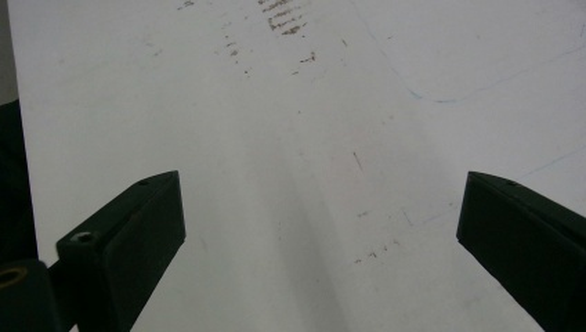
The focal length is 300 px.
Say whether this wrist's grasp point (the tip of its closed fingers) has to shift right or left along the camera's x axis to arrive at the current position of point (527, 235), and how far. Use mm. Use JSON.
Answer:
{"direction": "right", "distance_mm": 47}

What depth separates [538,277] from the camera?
0.228 ft

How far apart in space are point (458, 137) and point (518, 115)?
0.172 feet

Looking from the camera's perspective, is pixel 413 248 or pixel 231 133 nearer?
pixel 413 248

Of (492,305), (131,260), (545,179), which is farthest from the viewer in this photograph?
(545,179)

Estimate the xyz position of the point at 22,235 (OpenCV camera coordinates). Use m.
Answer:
(-0.282, 0.073, 0.311)

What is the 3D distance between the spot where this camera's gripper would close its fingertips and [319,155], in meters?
0.115

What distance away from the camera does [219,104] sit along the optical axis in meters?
0.243

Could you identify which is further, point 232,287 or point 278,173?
point 278,173

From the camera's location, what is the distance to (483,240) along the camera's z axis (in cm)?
8.6

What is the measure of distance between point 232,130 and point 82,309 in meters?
0.183

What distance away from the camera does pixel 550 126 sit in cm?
22.5

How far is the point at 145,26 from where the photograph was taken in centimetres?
27.3

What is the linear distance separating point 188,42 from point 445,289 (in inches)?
10.95

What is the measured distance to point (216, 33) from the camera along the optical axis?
26.6 cm

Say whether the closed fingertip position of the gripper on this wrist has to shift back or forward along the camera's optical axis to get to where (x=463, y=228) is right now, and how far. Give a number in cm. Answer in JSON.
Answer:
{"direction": "back", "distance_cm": 1.8}

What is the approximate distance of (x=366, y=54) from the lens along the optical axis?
0.253 m

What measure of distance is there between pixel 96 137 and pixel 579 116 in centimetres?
37.5

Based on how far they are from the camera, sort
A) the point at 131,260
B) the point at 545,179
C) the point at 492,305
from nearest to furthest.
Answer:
1. the point at 131,260
2. the point at 492,305
3. the point at 545,179

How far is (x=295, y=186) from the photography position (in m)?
0.219

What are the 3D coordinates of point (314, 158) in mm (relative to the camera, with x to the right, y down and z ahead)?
(16, -5, 225)

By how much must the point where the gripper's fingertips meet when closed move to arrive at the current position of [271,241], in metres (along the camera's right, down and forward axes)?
(-0.023, 0.046, 0.095)

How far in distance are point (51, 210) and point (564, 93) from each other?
40.2 cm

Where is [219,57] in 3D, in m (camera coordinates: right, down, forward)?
(-0.063, -0.093, 0.258)

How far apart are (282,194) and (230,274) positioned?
2.55 inches

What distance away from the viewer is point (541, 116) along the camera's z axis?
0.747 feet

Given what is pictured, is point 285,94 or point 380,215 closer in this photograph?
point 380,215
